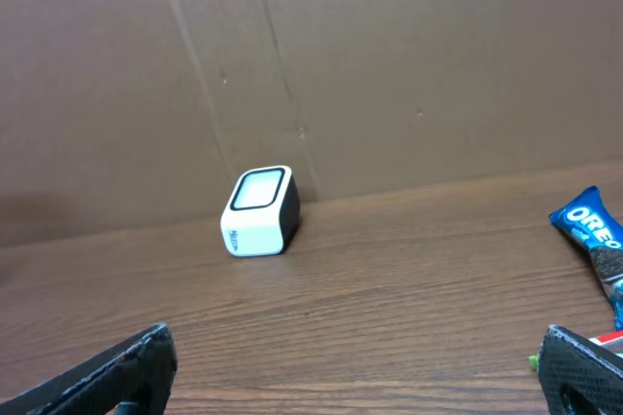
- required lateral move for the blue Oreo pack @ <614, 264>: right
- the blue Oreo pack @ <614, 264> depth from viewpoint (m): 0.320
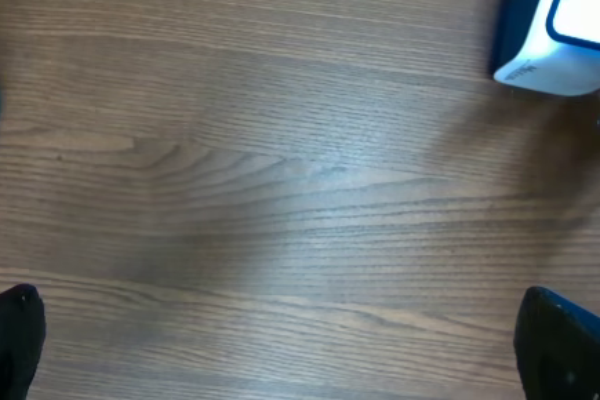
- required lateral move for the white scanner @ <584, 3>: right
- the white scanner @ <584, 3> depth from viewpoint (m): 0.340
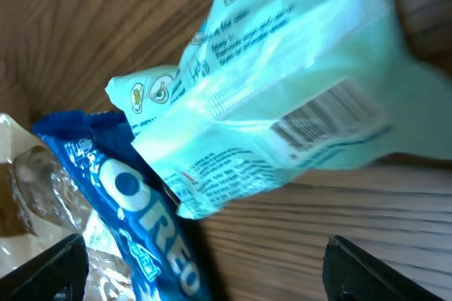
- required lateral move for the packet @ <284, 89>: right
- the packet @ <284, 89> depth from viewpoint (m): 0.083
